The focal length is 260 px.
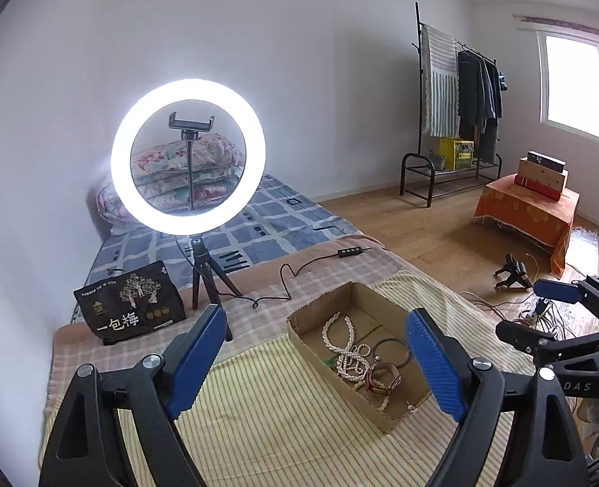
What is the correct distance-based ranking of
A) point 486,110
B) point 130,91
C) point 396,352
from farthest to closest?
point 486,110
point 130,91
point 396,352

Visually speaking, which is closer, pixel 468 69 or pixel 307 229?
pixel 307 229

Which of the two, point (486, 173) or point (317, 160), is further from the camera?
point (486, 173)

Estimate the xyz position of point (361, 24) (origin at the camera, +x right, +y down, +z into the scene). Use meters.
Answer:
(0.451, -1.706, 1.424)

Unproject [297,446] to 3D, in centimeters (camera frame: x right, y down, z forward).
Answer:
(-0.7, 28.4, 27.9)

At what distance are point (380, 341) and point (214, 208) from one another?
0.375 meters

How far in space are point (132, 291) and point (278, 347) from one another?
0.320 m

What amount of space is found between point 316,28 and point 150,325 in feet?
6.358

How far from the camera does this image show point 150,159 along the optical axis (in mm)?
952

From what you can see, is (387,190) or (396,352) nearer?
(396,352)

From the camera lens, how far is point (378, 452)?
0.256 metres

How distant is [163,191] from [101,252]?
39.5 centimetres

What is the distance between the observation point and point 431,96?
1528 mm

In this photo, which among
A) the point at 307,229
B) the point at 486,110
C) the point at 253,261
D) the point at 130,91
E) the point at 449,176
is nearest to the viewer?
the point at 253,261

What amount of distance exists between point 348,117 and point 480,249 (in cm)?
132.9

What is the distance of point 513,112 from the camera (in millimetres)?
1844

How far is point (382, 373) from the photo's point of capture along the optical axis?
1.217ft

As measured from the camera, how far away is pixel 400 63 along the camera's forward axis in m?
1.718

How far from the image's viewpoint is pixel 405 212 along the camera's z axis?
1.733 m

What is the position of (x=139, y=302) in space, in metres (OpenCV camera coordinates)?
(-0.339, 0.125, 0.460)

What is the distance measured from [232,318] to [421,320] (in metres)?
0.486

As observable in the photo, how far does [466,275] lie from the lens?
1.052 m

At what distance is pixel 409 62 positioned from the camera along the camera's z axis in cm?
174.1
